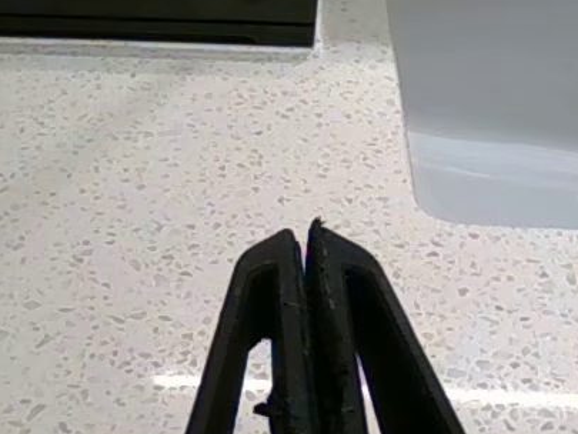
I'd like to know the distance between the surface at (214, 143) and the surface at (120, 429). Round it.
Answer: 17 centimetres
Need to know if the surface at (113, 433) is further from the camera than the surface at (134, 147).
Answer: nope
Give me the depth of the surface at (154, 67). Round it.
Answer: 47 centimetres
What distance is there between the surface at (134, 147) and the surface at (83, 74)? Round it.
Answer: 7 centimetres
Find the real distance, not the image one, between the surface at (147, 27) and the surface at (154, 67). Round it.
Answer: 3 centimetres
